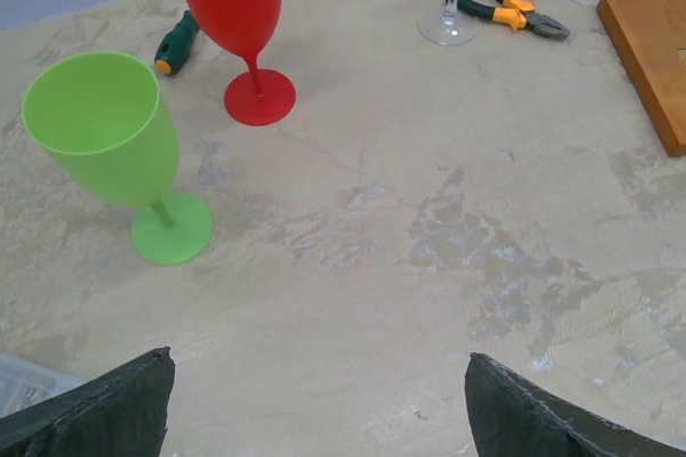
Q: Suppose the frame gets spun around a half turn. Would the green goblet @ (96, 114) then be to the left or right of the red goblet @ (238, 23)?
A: right
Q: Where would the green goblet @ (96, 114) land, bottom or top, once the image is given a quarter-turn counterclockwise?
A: bottom
